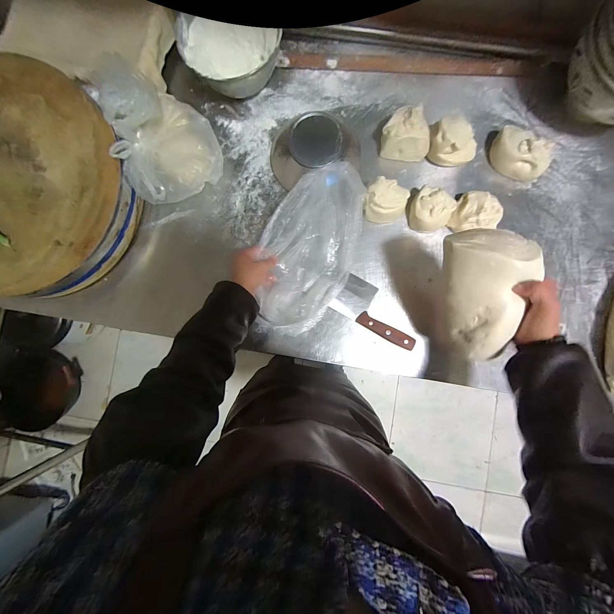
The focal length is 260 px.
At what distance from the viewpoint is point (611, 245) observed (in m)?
0.54

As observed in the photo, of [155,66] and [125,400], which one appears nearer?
[125,400]

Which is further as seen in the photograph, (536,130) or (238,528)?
(536,130)

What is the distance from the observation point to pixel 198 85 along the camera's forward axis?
590 mm

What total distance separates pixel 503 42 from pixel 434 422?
1.38 meters

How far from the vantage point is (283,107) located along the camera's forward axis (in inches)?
22.65

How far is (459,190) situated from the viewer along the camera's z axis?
0.56 metres

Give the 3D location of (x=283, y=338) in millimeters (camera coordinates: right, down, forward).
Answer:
(-51, 68, 563)

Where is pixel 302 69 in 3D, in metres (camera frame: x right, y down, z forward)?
(-0.010, -0.527, 0.572)

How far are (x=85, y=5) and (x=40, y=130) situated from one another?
339mm

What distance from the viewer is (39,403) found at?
3.933 ft

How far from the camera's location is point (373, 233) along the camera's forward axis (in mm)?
565

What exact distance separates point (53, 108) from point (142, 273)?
1.061 ft

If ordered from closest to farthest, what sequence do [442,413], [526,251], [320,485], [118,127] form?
[320,485] → [526,251] → [118,127] → [442,413]

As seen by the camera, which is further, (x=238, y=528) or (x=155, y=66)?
(x=155, y=66)

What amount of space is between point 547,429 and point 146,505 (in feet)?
1.43

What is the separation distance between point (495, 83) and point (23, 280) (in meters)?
1.01

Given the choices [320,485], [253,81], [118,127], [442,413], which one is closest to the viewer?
[320,485]

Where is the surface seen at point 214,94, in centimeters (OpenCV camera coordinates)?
(-21.2, -48.5, 59.0)

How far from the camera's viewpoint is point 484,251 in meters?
0.35

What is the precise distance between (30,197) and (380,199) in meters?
0.65

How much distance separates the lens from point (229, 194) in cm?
57.6

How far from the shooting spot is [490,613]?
0.525 ft
